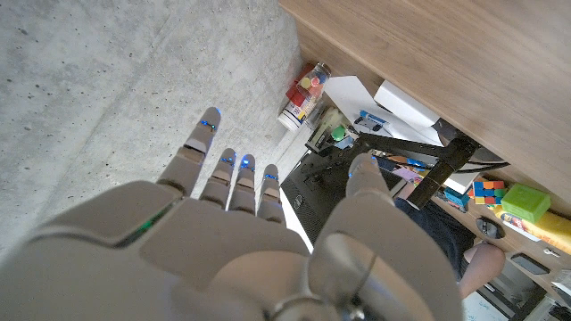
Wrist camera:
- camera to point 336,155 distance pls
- Around 715 mm
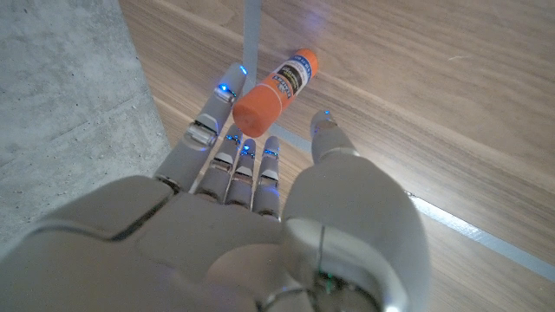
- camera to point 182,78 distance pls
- Around 303 mm
